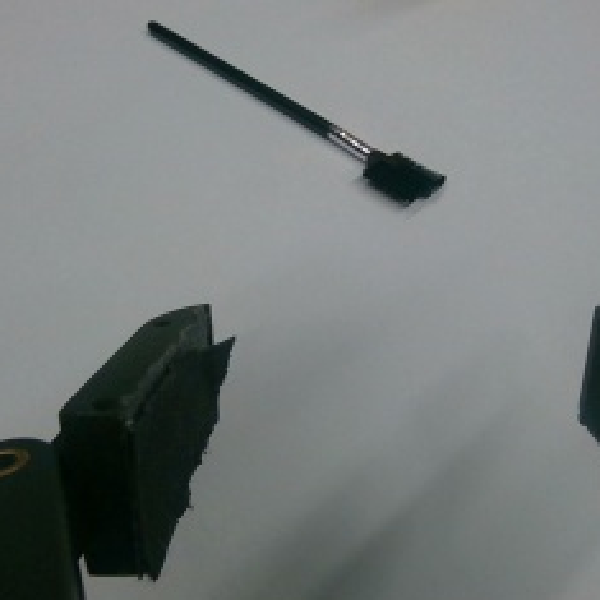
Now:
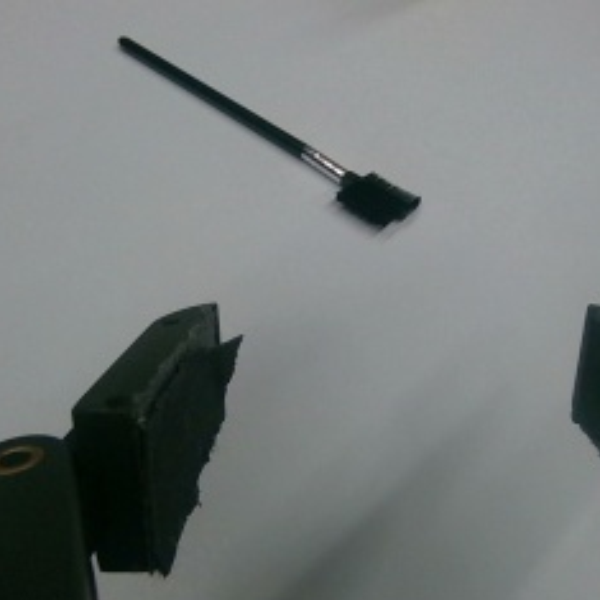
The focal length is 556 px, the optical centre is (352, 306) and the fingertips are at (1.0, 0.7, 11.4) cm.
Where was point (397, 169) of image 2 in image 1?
[421, 150]
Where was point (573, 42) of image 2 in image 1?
[587, 37]
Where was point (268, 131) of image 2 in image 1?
[294, 111]
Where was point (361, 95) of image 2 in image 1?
[385, 80]
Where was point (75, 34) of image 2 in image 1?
[104, 21]
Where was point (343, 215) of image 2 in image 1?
[368, 193]
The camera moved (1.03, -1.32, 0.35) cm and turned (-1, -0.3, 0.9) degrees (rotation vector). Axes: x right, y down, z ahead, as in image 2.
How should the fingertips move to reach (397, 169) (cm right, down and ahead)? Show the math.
In image 1: (421, 150)
Lens distortion: small
Without the rotation = (421, 150) rotated by (1, 0.3, -0.9) degrees = (422, 138)
Disparity in y = 138 − 169 = -31 px
Pixels from centre = 138 − 306 = -168 px
Depth = (focal length × move down − pixels from centre × move ahead) ÷ disparity = (556 × (-1.32) − (-168) × 0.35) ÷ (-31) = (-733.92 − (-58.8)) ÷ (-31) = -675.12 ÷ (-31) = 21.8 cm
Right of the camera = (x − centre x) × depth ÷ focal length = (397 − 352) × 21.8 ÷ 556 = 1.8 cm
Down from the camera = (y − centre y) × depth ÷ focal length = (169 − 306) × 21.8 ÷ 556 = -5.4 cm
From the fingertips = (right, down, depth) − fingertips = (1.8, -5.4, 21.8) − (1.0, 0.7, 11.4) = (0.8, -6.1, 10.4) cm
Is that point where the fingertips would close? no
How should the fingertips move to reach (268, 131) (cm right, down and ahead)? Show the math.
In image 1: (294, 111)
Lens distortion: small
Without the rotation = (294, 111) rotated by (1, 0.3, -0.9) degrees = (293, 101)
Disparity in y = 101 − 131 = -30 px
Pixels from centre = 101 − 306 = -205 px
Depth = (focal length × move down − pixels from centre × move ahead) ÷ disparity = (556 × (-1.32) − (-205) × 0.35) ÷ (-30) = (-733.92 − (-71.75)) ÷ (-30) = -662.17 ÷ (-30) = 22.1 cm
Right of the camera = (x − centre x) × depth ÷ focal length = (268 − 352) × 22.1 ÷ 556 = -3.3 cm
Down from the camera = (y − centre y) × depth ÷ focal length = (131 − 306) × 22.1 ÷ 556 = -7.0 cm
From the fingertips = (right, down, depth) − fingertips = (-3.3, -7.0, 22.1) − (1.0, 0.7, 11.4) = (-4.3, -7.7, 10.7) cm
Is that point where the fingertips would close? no
